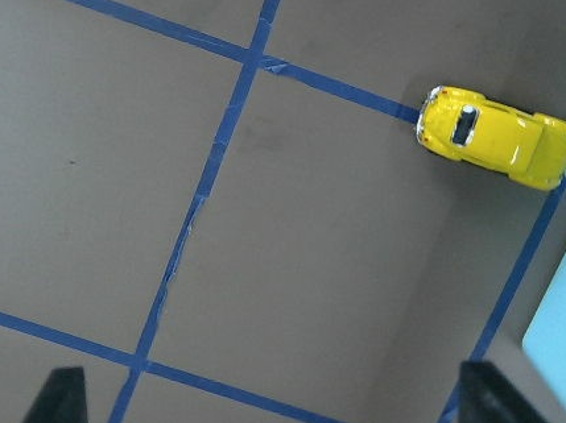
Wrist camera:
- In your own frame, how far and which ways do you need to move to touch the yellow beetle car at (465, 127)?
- Should be 14.2 cm to the right, 5.1 cm up and 24.0 cm forward.
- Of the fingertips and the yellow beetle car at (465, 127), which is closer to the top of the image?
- The yellow beetle car at (465, 127) is nearer the top of the image than the fingertips.
